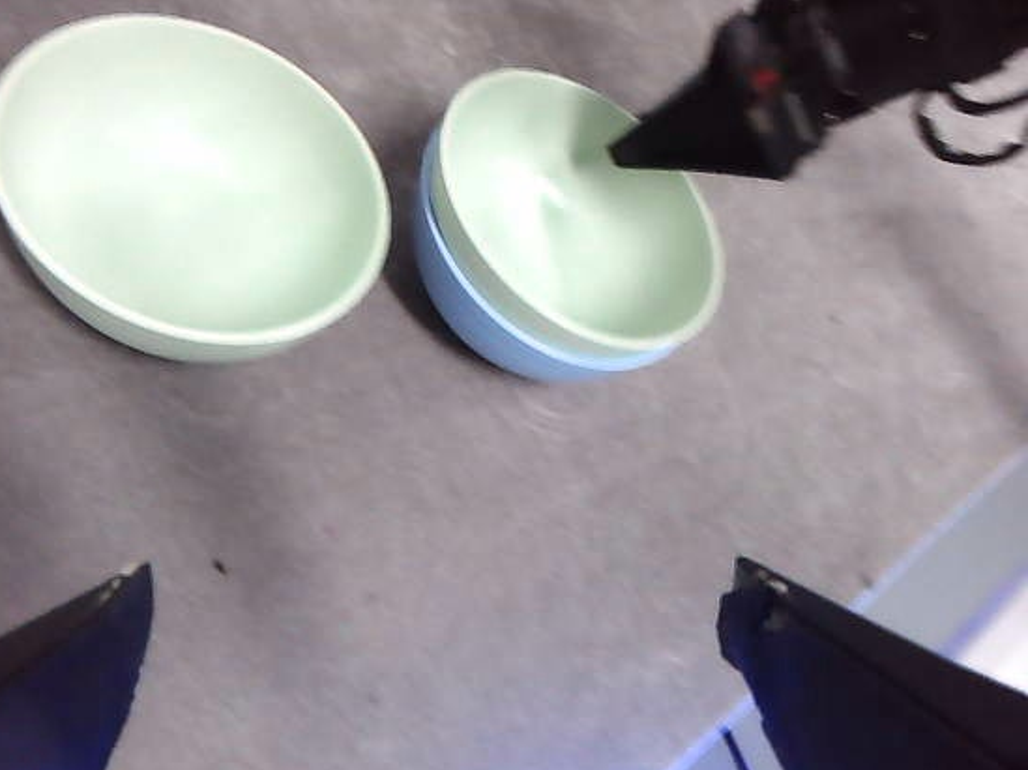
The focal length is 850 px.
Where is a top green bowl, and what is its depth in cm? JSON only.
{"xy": [592, 253], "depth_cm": 41.9}
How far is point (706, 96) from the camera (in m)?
0.348
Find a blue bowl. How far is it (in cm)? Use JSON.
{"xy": [469, 313], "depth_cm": 35.1}
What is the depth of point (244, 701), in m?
0.289
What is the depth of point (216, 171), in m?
0.355
